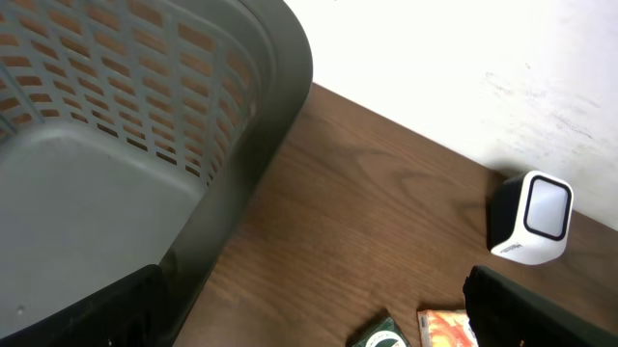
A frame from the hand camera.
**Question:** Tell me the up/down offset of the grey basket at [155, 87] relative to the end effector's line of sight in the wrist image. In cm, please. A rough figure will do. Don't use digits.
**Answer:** Two centimetres up.

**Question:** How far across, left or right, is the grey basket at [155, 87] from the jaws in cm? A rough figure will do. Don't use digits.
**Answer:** Thirteen centimetres left.

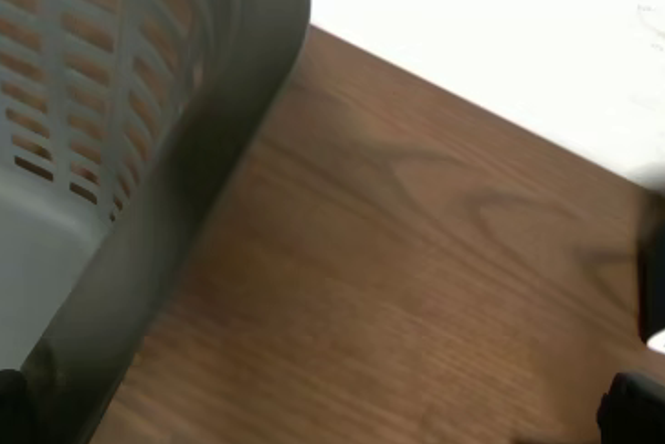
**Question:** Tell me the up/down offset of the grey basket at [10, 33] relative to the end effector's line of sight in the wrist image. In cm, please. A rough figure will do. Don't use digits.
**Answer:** Two centimetres up.

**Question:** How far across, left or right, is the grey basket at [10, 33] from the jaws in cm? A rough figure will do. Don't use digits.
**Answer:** Thirteen centimetres left.

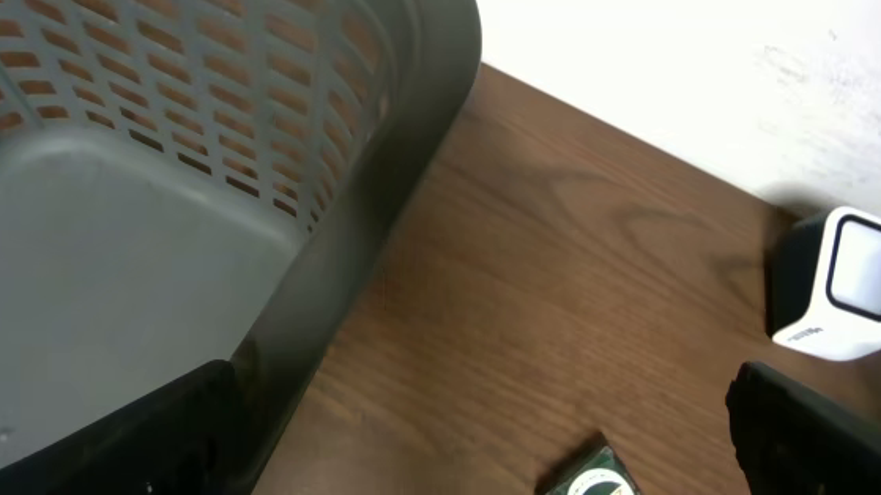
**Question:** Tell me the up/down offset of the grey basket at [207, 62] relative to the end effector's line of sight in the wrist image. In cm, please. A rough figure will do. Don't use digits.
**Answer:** Three centimetres up.

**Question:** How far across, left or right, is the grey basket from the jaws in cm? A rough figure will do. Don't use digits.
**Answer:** Fourteen centimetres left.

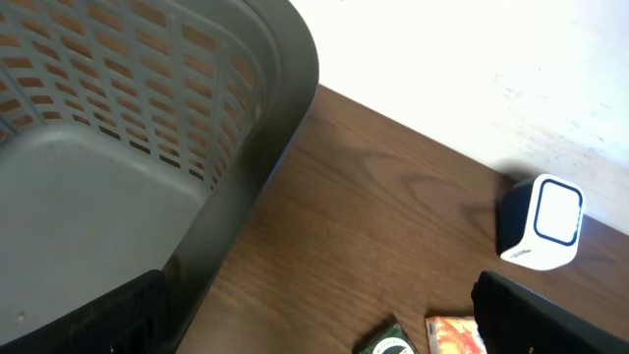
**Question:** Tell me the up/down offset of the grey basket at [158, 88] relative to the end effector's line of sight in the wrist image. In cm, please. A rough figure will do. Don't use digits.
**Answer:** Two centimetres up.

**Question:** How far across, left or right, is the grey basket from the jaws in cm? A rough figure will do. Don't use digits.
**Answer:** Thirteen centimetres left.

